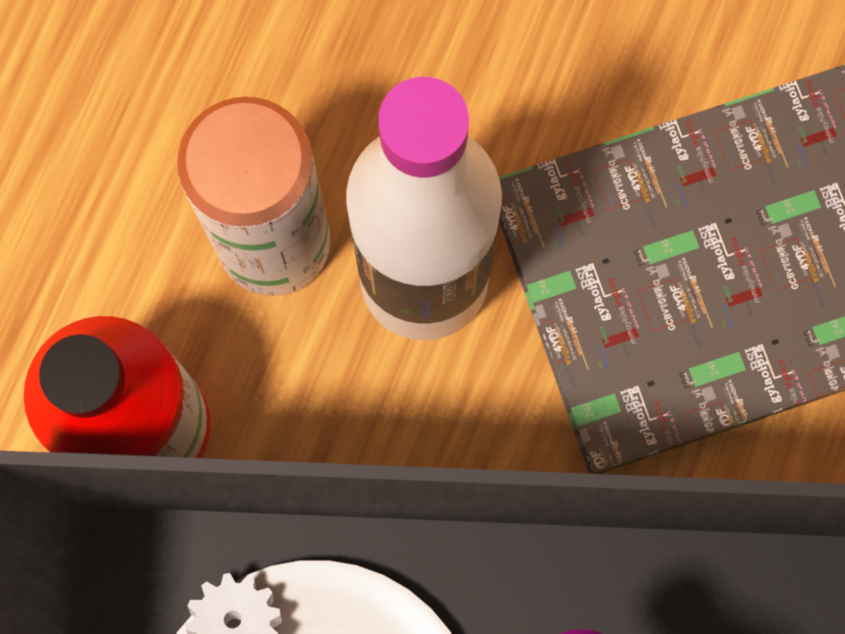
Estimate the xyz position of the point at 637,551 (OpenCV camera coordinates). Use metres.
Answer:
(0.097, 0.105, 0.744)

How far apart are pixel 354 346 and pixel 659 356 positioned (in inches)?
5.52

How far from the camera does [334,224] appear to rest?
778mm

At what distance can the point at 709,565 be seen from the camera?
742 millimetres

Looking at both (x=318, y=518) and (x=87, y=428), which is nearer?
(x=87, y=428)

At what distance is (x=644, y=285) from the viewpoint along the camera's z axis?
753 mm

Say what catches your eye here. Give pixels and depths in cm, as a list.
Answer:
- bottle (114, 394): 62.0 cm
- gear (233, 607): 70.8 cm

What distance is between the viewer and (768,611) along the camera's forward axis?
73.8 cm

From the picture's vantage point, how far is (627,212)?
760mm

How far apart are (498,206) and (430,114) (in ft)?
0.31

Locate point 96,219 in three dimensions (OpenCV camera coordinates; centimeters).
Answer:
(-15.4, -4.6, 77.9)

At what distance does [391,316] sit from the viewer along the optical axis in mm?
731

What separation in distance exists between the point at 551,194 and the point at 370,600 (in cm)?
20.2

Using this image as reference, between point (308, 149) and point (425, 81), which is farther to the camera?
point (308, 149)

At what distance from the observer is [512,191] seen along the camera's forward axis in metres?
0.76

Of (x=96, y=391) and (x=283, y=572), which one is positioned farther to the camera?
(x=283, y=572)

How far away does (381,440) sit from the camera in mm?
757

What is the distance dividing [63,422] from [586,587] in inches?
9.80
